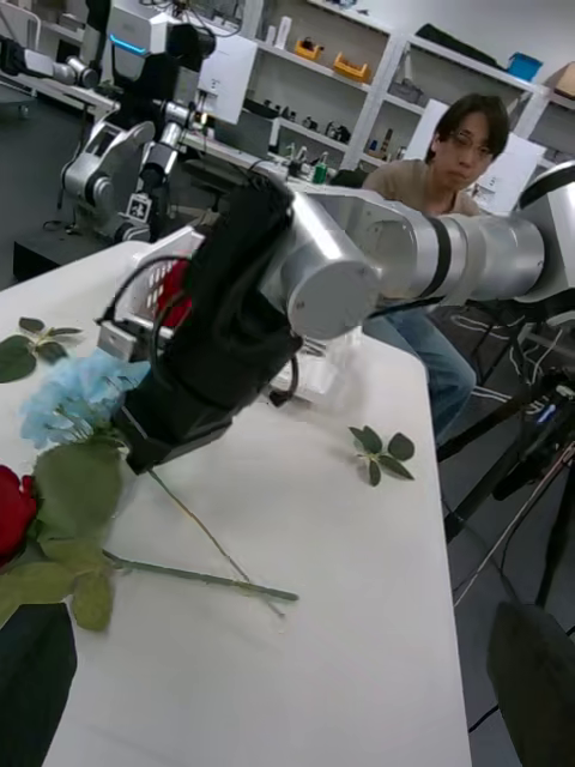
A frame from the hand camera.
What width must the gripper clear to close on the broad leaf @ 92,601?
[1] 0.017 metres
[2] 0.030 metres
2

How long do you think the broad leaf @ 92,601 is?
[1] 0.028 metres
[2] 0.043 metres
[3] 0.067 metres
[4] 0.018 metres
2

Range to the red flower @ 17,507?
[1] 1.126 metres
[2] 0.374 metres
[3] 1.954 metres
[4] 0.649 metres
2

